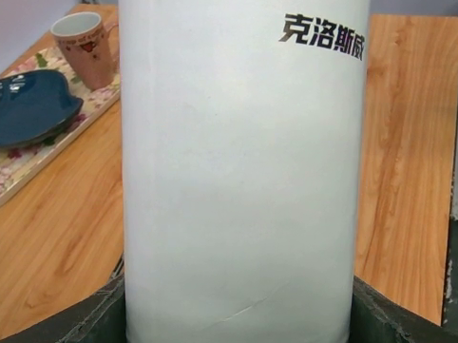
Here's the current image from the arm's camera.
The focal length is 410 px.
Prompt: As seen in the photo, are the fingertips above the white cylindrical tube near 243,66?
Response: no

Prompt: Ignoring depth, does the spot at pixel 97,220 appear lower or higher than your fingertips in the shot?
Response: higher

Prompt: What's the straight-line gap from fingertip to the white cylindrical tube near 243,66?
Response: 3.4 inches

